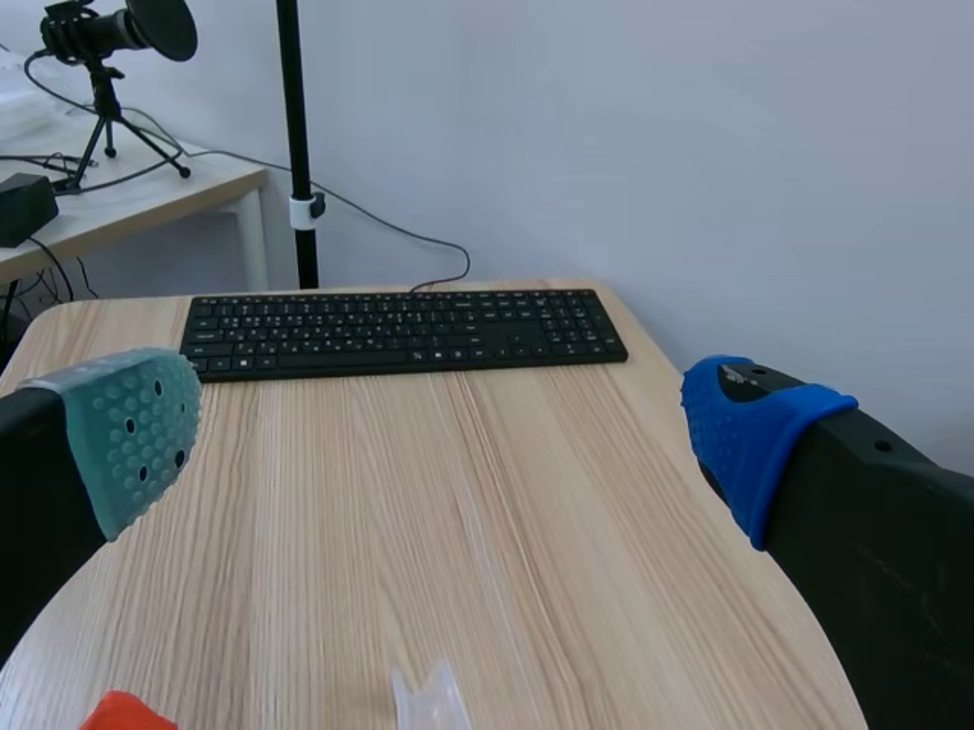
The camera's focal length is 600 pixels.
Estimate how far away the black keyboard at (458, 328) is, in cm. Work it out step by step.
Actual span ≈ 40.7 cm
Endpoints: (182, 340), (611, 322)
Span in pixels = √((611 - 182)² + (340 - 322)²) = 429 px
Distance = focal length · actual span / span in pixels = 600 · 40.7 / 429 = 56.9 cm
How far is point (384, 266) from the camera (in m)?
0.86
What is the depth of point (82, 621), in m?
0.34
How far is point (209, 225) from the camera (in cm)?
87.0
